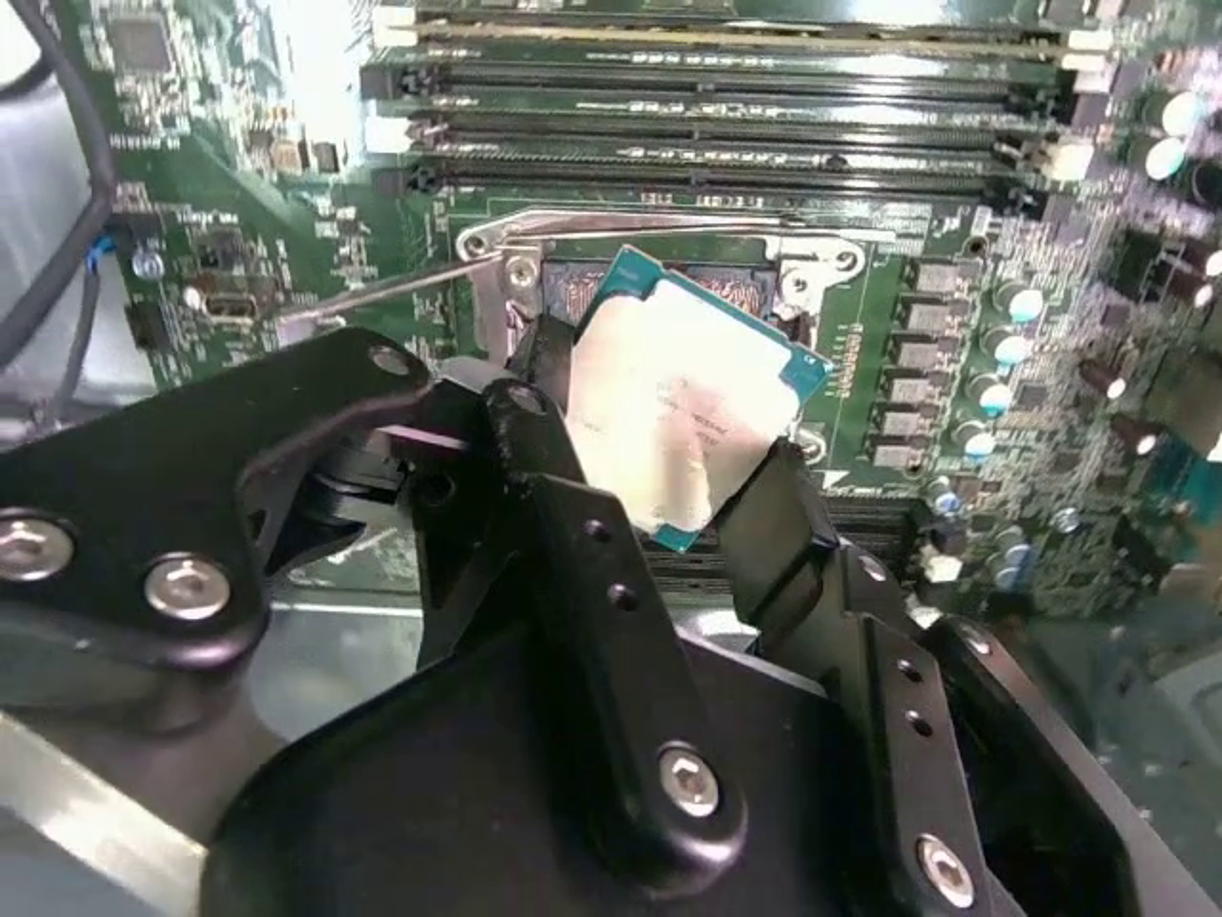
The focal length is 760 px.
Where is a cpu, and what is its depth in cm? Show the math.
Pixel: (697, 409)
Opposite edges: (573, 344), (759, 462)
Size in pixels = √((759 − 573)² + (462 − 344)²) = 220 px
Real size ≈ 4.2 cm
Distance from the camera = focal length × real size ÷ size in pixels = 760 × 4.2 ÷ 220 = 14.5 cm
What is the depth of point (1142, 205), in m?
0.183
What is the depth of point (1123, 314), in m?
0.196
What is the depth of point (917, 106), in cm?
17.2
